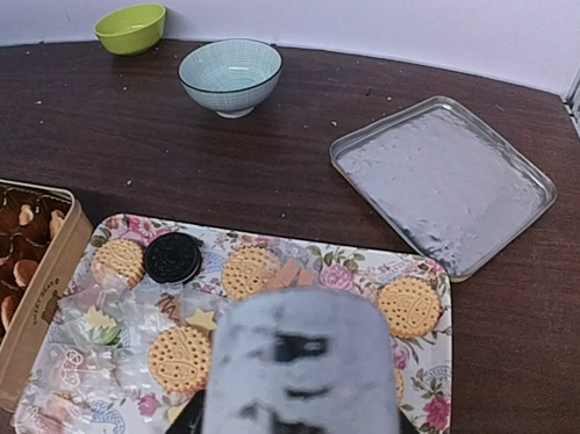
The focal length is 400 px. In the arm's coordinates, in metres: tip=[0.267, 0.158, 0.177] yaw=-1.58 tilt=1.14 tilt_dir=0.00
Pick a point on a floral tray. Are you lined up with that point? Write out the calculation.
Floral tray: pixel (128, 422)
Going straight down, the gripper lands at: (291, 407)
Offset right in the picture ≈ -0.115 m
Offset up in the picture ≈ 0.013 m (as if seen from straight overhead; perspective puts the point's pixel below the landing spot)
Picture right, in the arm's axes = (cos(yaw), sin(yaw)) = (cos(-1.58), sin(-1.58)) = (-0.009, -1.000)
Picture up, in the arm's axes = (-sin(yaw), cos(yaw)) = (1.000, -0.009)
Move = offset right * picture right + offset up * picture up = -0.115 * (-0.009, -1.000) + 0.013 * (1.000, -0.009) = (0.014, 0.115) m
New position = tip + move = (0.267, 0.158) + (0.014, 0.115) = (0.281, 0.273) m
Distance to move = sqrt(0.014^2 + 0.115^2) = 0.116 m
Lined up (within 0.02 m)? 0.116 >= 0.02, so no
